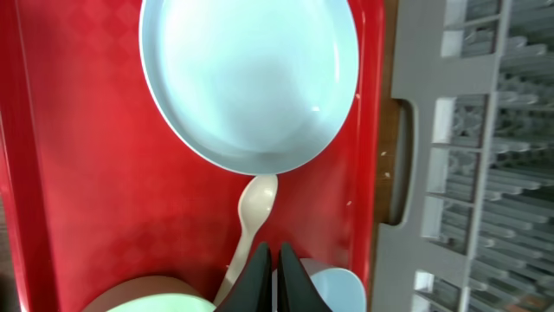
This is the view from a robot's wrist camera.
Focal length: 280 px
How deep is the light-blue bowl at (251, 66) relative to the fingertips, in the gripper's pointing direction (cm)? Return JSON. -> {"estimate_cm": 16.7}
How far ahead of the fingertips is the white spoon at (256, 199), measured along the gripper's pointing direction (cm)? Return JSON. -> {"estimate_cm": 12.9}
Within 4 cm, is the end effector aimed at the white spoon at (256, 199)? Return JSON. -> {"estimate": false}
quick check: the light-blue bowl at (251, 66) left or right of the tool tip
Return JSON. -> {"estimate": "left"}
